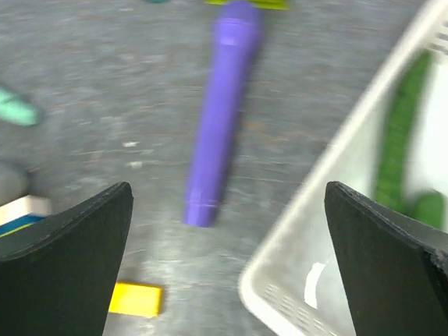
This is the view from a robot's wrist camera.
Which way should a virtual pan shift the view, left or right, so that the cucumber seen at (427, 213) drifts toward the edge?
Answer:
left
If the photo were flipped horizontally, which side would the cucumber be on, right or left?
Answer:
left
